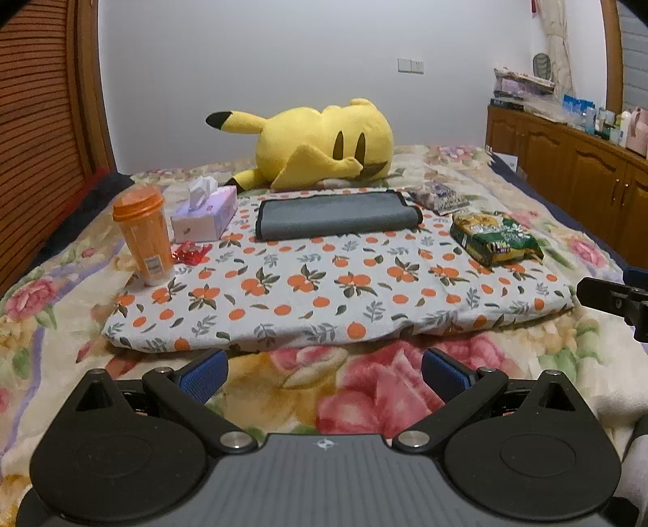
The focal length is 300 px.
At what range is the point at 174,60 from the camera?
4.237 ft

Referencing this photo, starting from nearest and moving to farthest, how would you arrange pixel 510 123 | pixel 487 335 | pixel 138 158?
pixel 487 335
pixel 510 123
pixel 138 158

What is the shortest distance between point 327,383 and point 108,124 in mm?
2174

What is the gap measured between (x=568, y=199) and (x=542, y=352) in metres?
1.329

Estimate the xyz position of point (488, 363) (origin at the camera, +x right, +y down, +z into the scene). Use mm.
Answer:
(194, 100, 317)

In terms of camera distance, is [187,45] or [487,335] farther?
[187,45]

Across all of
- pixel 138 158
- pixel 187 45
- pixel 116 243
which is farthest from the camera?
pixel 138 158

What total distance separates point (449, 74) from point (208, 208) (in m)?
1.884

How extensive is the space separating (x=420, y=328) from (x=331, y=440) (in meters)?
0.300

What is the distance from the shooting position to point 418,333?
343 mm

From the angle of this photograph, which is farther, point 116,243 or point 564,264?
point 116,243

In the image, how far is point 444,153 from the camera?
1077 millimetres

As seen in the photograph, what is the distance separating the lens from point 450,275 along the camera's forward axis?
41.8cm

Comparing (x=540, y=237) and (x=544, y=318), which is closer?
(x=544, y=318)

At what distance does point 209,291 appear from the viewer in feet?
1.311

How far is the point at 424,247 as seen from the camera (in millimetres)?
488

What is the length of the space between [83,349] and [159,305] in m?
0.149

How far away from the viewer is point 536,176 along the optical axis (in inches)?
53.13

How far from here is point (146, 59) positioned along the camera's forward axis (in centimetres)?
123.6

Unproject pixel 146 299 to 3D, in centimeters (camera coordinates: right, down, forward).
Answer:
(-26.6, 2.8, 38.6)

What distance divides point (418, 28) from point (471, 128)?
793 millimetres

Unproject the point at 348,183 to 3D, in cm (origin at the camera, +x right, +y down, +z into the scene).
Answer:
(5.8, -27.2, 80.9)

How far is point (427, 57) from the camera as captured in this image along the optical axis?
1.452m
